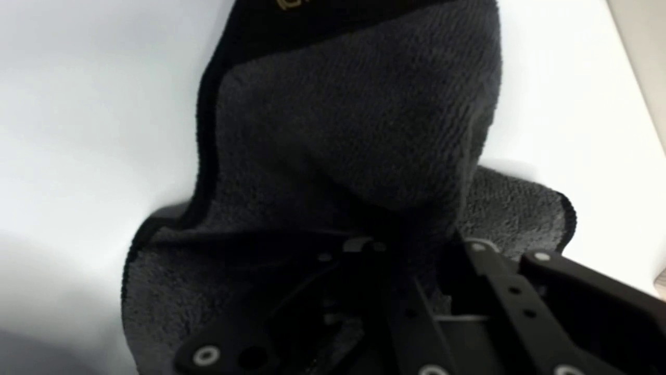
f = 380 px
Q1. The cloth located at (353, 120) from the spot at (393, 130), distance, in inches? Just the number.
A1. 0.6

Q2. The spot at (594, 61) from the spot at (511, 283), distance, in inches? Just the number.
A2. 5.8

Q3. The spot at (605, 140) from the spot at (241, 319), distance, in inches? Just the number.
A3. 7.8

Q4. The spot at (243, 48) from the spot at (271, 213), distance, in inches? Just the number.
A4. 2.5

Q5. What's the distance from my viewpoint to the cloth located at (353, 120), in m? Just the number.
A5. 0.135

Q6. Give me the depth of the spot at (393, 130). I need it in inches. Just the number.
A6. 5.2

